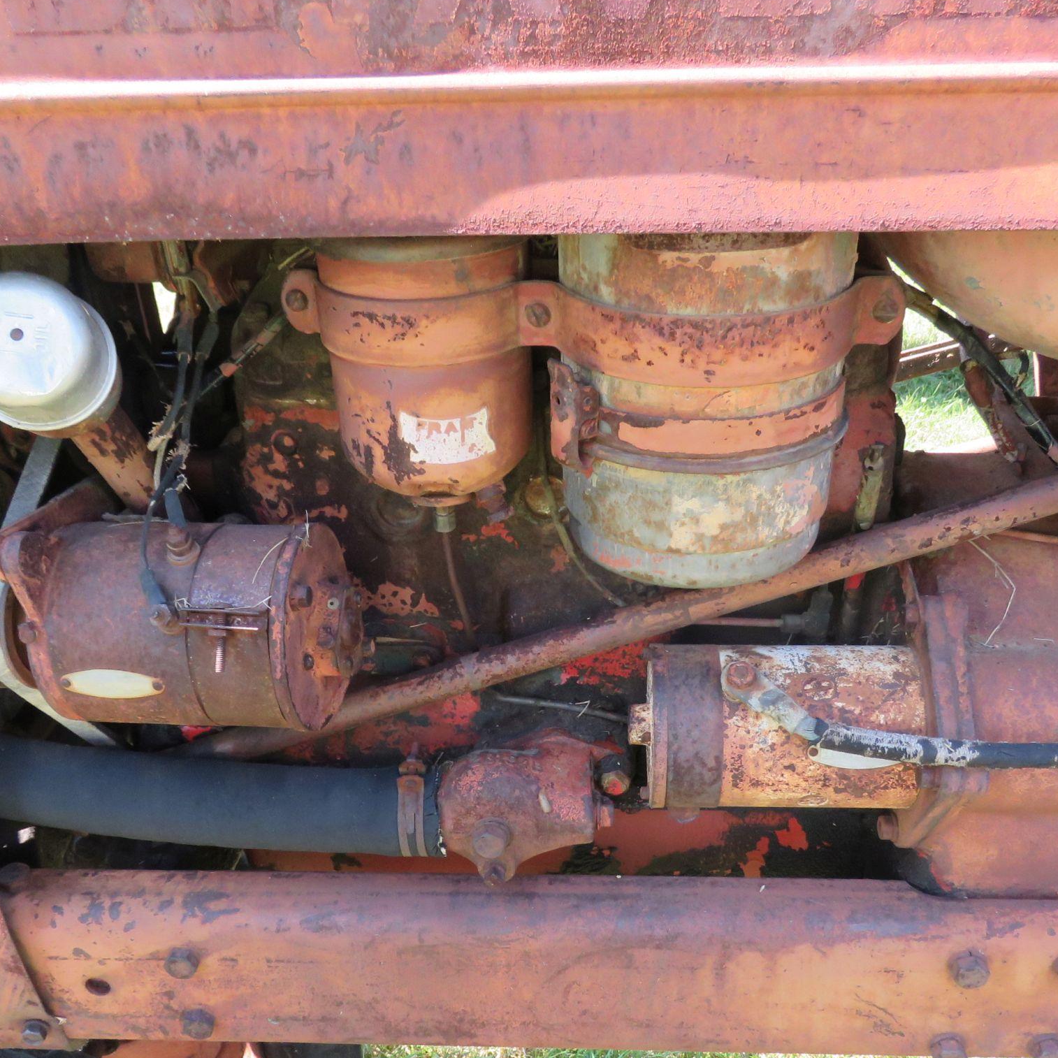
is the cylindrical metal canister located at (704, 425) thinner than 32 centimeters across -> yes
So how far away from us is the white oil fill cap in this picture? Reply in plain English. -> It's 76.4 centimeters away.
